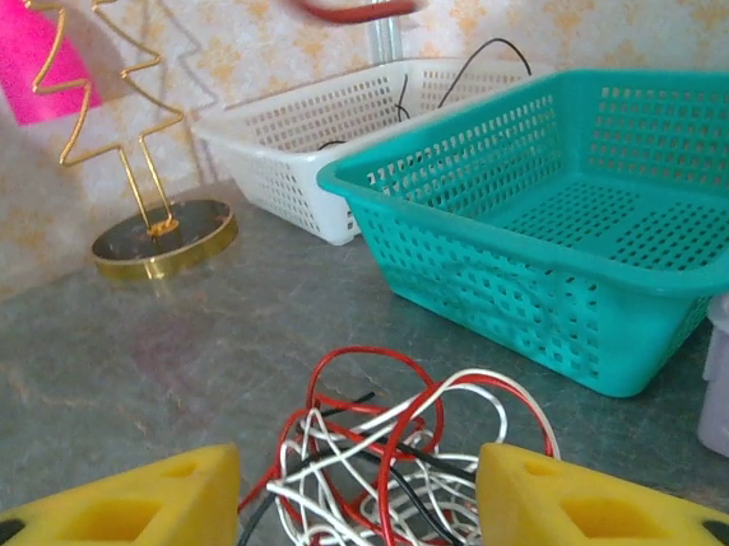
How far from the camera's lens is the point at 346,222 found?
462 millimetres

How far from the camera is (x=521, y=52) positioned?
0.609 m

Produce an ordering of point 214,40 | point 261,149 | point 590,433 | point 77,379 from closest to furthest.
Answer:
point 590,433 → point 77,379 → point 261,149 → point 214,40

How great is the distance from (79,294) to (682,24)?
2.056 feet

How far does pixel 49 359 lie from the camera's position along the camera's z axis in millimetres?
389

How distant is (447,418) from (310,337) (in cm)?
12.5

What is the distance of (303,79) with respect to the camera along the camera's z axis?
716mm

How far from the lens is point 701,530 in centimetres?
6.1

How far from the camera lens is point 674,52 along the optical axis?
0.483 meters

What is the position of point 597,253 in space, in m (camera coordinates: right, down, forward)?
(0.186, -0.015, 0.399)

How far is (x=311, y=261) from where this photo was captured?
466mm

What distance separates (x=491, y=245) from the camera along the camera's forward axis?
0.239 m

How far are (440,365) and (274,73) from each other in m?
0.525

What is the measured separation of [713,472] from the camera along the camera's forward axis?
0.233m

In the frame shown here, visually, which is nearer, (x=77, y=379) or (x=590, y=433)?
(x=590, y=433)

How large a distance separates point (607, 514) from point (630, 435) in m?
0.218

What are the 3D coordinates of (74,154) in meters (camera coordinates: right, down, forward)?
(-0.336, -0.137, 0.569)

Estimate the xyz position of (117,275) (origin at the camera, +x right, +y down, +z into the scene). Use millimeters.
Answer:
(-243, 3, 485)

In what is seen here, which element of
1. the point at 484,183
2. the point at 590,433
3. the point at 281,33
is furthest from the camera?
the point at 281,33

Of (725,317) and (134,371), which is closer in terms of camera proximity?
(725,317)

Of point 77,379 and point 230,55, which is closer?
point 77,379

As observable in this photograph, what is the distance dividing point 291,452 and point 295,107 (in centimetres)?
47.8

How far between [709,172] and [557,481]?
0.481 m
